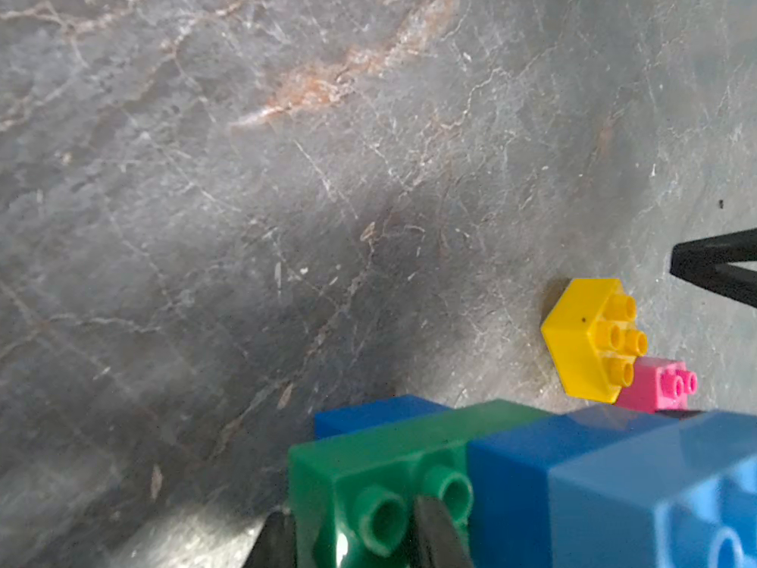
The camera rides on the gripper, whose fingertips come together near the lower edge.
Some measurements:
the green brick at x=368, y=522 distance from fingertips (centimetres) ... 1.2
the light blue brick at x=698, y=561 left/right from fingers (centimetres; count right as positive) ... +5.1
